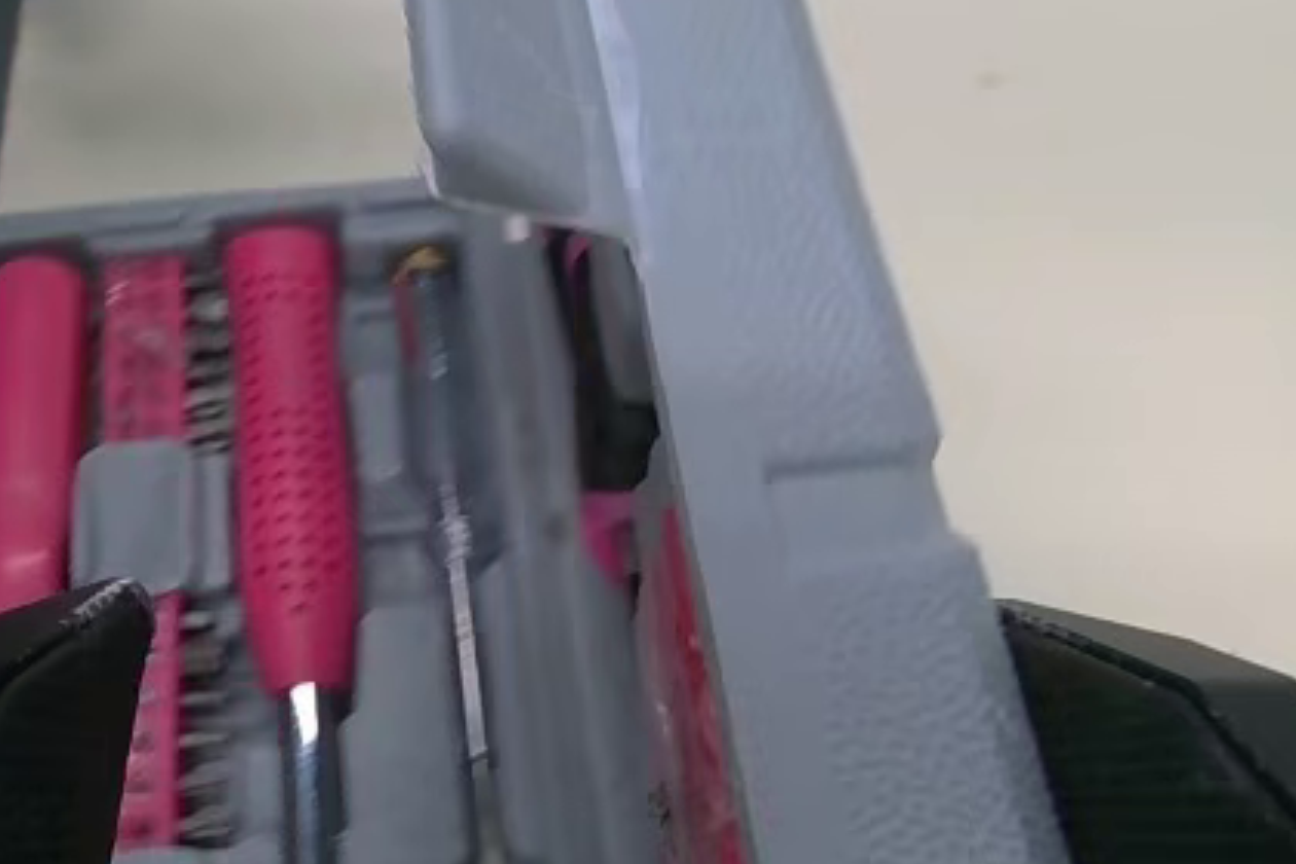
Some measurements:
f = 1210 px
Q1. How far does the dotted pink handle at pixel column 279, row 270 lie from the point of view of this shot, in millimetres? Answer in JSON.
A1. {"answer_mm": 252}

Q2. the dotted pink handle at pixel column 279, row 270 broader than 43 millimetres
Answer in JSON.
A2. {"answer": false}

